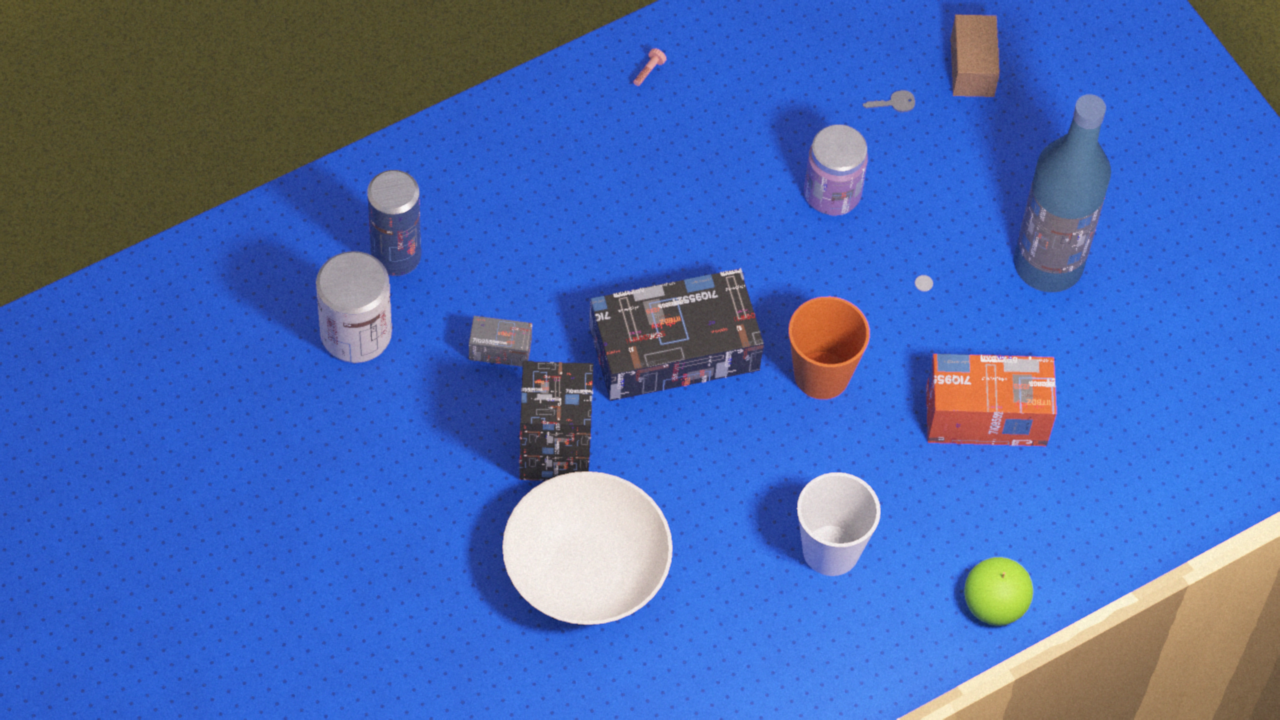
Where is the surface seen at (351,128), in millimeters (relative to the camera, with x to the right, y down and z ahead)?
(-375, -301, 4597)

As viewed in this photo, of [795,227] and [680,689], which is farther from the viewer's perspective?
[795,227]

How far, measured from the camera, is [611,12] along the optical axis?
4.70 m

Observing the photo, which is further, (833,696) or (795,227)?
(795,227)

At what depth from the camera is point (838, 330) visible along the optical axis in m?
3.66

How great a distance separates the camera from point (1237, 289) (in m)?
3.76

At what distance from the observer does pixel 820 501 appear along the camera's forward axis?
3.56 meters

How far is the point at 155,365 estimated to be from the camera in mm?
3665

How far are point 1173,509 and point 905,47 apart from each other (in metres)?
0.62

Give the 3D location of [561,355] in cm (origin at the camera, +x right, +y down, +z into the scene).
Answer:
(-8.2, -0.5, 368.8)

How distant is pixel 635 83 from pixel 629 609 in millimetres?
642

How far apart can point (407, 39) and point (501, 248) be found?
38.66 inches

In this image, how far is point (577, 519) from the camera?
3585mm

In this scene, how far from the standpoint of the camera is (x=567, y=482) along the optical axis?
356.7 centimetres

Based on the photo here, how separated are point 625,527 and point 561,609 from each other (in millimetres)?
113

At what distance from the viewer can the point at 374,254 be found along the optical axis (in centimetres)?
370.5

